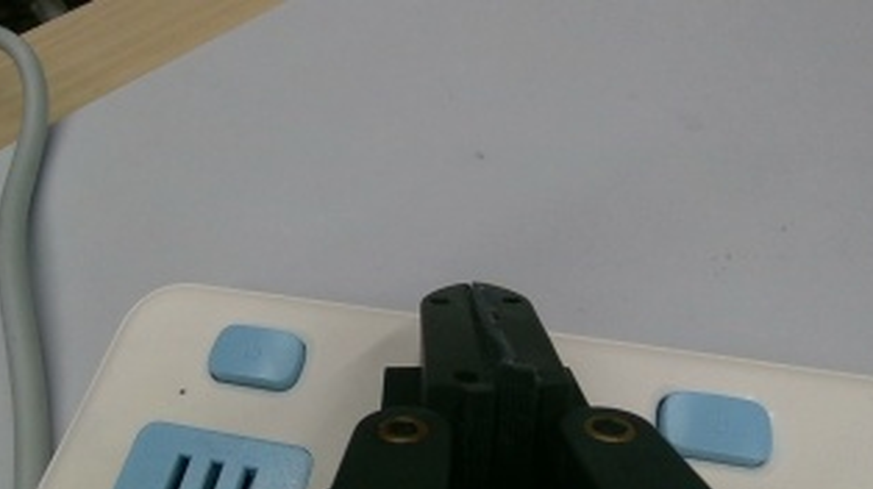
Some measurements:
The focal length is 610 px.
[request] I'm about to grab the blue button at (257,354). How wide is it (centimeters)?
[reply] ~1.1cm.
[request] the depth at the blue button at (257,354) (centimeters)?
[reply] ~11.6cm.
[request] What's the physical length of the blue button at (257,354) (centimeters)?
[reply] ~1.8cm.
